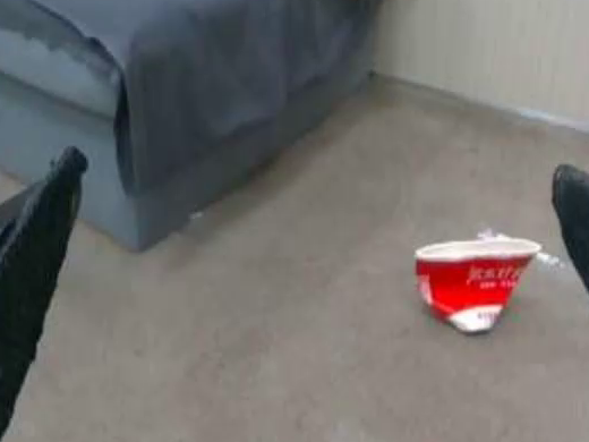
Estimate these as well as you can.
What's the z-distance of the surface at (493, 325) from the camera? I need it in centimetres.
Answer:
73.1
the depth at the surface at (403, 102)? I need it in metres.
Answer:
1.261
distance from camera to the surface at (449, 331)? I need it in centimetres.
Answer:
72.1
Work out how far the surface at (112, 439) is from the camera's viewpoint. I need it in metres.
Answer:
0.600
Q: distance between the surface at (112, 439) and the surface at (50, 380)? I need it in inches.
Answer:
4.6
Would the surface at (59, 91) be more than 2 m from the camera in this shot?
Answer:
no
